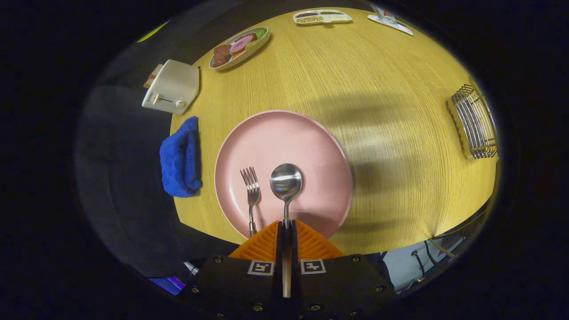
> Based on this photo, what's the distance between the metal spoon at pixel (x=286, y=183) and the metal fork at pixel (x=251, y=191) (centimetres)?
6 cm
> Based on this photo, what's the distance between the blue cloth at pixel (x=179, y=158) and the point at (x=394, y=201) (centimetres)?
37 cm
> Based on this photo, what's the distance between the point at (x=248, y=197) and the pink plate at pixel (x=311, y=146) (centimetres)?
12 cm
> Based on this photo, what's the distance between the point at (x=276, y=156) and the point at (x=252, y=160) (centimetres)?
4 cm
